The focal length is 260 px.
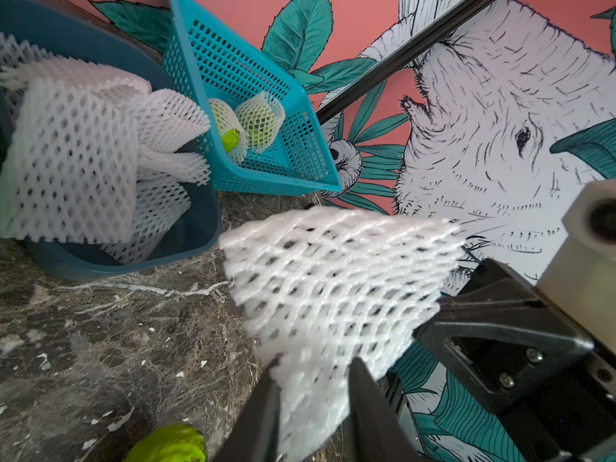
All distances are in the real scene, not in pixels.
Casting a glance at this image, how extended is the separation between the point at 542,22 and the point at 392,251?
0.767 m

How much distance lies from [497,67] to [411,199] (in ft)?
1.087

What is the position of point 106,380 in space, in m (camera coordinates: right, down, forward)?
(-0.175, 0.122, 0.232)

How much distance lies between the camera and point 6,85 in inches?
6.90

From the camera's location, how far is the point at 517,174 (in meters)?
0.559

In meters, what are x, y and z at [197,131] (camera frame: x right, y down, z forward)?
(-0.115, -0.097, 0.271)

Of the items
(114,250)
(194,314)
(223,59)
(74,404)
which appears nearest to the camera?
(74,404)

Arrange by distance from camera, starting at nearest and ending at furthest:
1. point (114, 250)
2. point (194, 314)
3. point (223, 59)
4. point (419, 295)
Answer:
point (419, 295), point (114, 250), point (194, 314), point (223, 59)

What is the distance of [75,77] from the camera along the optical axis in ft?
0.626

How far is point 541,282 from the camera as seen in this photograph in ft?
0.486

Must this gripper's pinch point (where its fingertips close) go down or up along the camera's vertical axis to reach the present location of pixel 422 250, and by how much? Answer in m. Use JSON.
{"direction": "up", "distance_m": 0.041}

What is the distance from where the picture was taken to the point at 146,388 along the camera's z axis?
25.3cm

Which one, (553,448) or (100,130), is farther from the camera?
(100,130)

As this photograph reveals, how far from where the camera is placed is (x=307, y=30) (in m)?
0.529

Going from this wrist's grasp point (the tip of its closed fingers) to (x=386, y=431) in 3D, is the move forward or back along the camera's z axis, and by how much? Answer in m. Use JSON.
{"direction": "back", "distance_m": 0.033}

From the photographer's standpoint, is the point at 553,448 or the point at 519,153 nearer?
the point at 553,448

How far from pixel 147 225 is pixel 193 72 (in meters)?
0.178

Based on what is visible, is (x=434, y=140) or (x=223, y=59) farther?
(x=434, y=140)

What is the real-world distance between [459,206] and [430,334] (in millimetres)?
591

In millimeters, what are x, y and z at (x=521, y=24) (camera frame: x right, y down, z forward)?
(471, -426, 549)

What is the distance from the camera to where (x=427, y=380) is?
67.8 cm

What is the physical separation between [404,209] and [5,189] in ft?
2.269

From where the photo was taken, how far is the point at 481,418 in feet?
2.014

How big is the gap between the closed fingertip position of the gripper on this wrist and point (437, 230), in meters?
0.069

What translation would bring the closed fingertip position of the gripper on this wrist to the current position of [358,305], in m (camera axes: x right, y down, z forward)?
(0.018, -0.021, 0.005)

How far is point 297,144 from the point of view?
0.621m

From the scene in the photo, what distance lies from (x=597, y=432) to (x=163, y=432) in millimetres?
273
